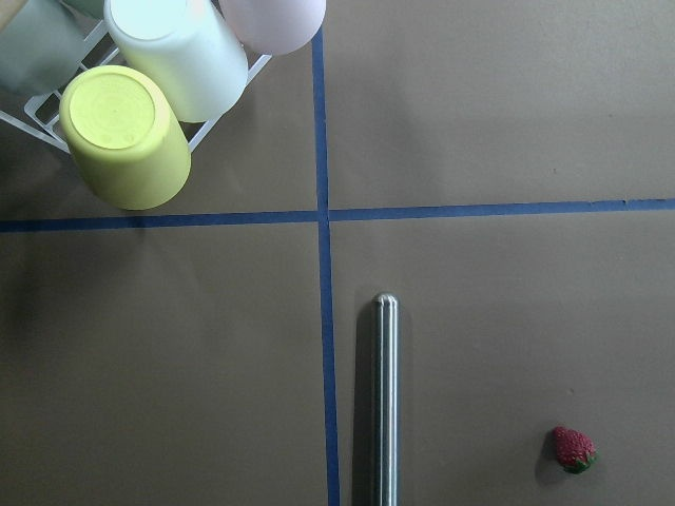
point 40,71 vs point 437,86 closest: Point 40,71
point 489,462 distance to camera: 41 cm
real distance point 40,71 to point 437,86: 31 cm
